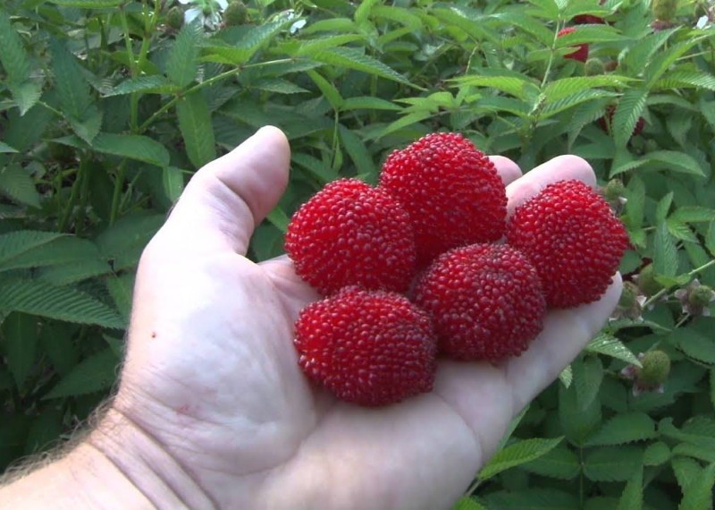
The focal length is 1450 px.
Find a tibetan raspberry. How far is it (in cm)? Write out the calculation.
Position in the image: (366, 347)
Edge pixels: (297, 327), (436, 365)
Apparent size = sqrt((436 - 297)**2 + (365 - 327)**2) = 144 px
Real size ~ 3.7 cm
Distance = focal length * real size / apparent size = 1450 * 3.7 / 144 = 37.3 cm
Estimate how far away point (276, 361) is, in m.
0.378
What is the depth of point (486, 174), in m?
0.401
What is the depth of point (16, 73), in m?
0.413
